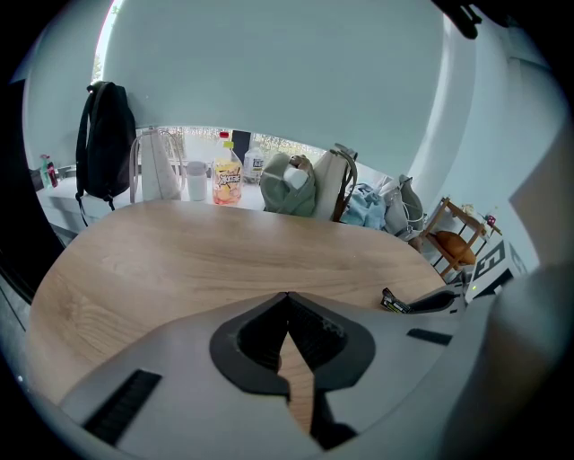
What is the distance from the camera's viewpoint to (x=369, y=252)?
299 millimetres

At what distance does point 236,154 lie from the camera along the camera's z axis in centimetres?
49.2

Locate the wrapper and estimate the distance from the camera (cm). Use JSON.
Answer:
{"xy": [393, 303], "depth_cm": 17.3}

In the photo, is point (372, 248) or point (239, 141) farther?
point (239, 141)

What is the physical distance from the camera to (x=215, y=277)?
173 millimetres

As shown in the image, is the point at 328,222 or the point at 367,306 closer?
the point at 367,306

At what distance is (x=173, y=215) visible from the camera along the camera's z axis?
9.76 inches

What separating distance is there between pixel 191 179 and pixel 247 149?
0.247 metres

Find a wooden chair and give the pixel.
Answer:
(453, 238)

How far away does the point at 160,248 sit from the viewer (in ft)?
0.586

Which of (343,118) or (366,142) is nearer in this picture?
(343,118)

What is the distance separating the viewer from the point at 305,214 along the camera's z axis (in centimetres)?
39.6

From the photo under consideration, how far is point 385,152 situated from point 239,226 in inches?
28.59

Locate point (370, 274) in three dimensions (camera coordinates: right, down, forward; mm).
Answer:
(174, 95, 243)

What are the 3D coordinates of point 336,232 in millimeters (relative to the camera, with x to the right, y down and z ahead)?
(133, 11, 339)

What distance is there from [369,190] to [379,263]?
1.241 feet

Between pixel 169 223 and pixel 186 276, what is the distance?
14.2 centimetres

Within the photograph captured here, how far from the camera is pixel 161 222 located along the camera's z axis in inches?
8.76

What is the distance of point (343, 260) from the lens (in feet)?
0.847
